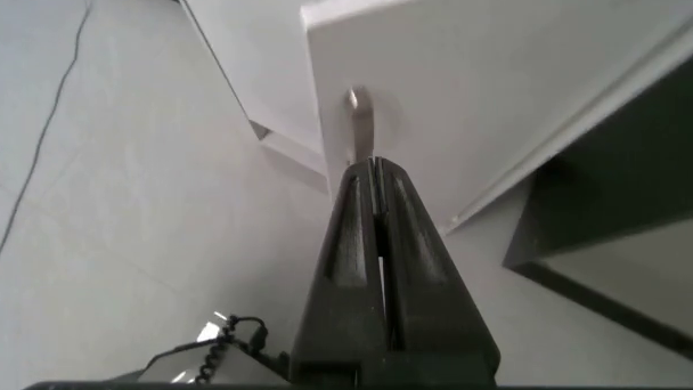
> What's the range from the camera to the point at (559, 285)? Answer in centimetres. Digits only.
85.7
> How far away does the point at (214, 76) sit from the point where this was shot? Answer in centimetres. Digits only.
110.3
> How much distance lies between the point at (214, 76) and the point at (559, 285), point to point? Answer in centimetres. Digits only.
107.8
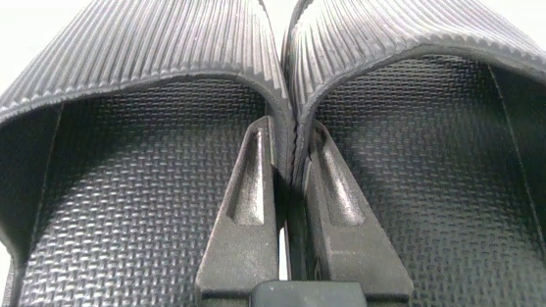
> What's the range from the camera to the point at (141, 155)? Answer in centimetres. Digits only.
16.4
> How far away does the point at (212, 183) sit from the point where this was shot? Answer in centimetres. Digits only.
15.8
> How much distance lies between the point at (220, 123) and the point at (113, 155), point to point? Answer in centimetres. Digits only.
5.8
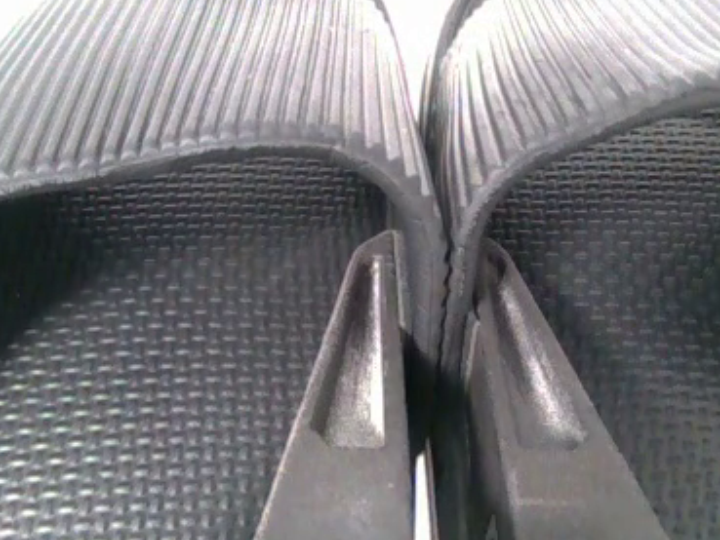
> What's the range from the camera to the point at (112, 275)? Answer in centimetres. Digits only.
17.5
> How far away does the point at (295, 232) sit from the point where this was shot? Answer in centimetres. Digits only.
17.8
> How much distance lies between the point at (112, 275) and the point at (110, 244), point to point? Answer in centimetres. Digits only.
0.9
